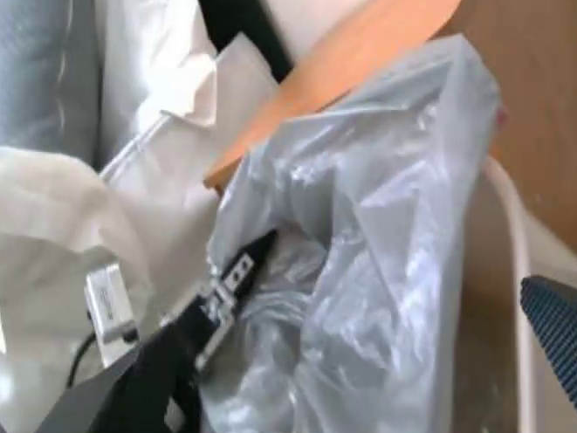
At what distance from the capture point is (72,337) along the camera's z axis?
487 millimetres

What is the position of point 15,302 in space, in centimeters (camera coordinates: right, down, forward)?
(-28.6, 6.8, 46.2)

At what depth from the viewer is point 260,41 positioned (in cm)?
79.7

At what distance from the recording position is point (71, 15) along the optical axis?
2.167 ft

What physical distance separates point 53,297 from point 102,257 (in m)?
0.060

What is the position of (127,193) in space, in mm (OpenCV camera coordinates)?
(-217, -23, 592)

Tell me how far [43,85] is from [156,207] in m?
0.216

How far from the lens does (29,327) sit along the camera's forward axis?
469 mm

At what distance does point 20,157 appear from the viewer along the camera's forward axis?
448 millimetres

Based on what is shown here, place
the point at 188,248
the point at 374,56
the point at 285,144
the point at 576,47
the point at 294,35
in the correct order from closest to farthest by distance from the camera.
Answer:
the point at 285,144
the point at 374,56
the point at 576,47
the point at 188,248
the point at 294,35

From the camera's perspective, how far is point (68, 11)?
0.659 m

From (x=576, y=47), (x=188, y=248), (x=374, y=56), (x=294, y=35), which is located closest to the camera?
(x=374, y=56)

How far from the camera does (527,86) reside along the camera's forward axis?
14.55 inches

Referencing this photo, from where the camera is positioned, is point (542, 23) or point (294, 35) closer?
point (542, 23)

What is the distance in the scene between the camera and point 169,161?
2.086 ft

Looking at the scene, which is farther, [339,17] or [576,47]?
[339,17]

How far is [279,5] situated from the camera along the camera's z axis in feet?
2.569

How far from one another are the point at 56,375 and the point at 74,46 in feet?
1.265

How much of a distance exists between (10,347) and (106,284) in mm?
239

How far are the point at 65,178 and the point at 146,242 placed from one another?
5.21 inches

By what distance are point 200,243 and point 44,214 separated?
0.716ft

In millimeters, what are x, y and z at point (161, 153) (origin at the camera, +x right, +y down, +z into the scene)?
(-182, -68, 633)

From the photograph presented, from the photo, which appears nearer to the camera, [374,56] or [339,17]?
[374,56]
